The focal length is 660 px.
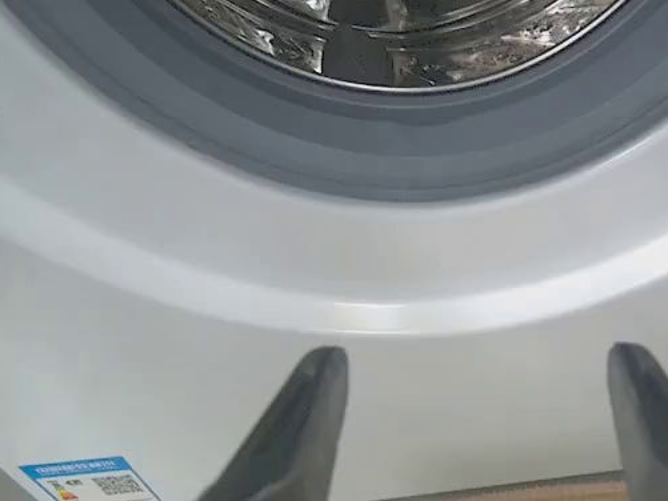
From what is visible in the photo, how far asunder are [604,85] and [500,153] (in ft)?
0.195

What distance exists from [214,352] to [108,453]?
133 millimetres

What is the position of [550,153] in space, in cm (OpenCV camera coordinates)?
(10.2, -4.7, 30.6)

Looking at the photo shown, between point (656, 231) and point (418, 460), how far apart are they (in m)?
0.246

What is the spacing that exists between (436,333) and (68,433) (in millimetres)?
240

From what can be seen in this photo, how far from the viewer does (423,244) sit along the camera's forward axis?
1.150 feet

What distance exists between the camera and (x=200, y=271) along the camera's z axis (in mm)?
367

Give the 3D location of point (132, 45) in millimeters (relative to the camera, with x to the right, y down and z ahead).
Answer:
(-77, -80, 292)

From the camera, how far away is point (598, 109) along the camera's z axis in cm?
29.0

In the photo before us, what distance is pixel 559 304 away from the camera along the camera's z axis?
0.353 m

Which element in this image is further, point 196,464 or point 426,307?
point 196,464

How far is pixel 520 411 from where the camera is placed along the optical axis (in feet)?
1.386

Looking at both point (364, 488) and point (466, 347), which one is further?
point (364, 488)

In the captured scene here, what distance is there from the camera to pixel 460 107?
14.05 inches

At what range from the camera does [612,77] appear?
0.984 ft

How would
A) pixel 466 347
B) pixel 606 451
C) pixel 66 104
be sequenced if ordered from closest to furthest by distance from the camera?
pixel 66 104, pixel 466 347, pixel 606 451

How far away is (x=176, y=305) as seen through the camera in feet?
1.186

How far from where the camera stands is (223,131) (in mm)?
315

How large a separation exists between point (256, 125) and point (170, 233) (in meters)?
0.078

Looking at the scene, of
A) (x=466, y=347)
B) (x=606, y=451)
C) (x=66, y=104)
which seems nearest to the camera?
(x=66, y=104)

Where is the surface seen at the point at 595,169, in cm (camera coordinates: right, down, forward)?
(12.8, -4.2, 31.3)

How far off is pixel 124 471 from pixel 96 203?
0.721 ft

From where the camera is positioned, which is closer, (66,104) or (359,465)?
(66,104)
